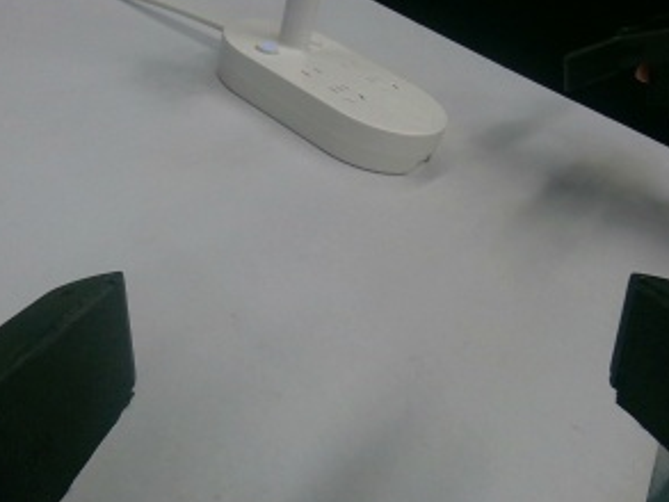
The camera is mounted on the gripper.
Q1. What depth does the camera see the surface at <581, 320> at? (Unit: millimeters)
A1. 263 millimeters

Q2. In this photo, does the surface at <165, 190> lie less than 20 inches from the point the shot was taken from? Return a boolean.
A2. true

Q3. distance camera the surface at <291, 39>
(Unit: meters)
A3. 0.348 meters

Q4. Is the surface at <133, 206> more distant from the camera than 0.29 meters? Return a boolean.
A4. false

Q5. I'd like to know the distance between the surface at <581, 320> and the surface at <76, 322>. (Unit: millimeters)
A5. 258 millimeters

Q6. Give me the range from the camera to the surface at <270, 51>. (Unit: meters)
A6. 0.336 meters

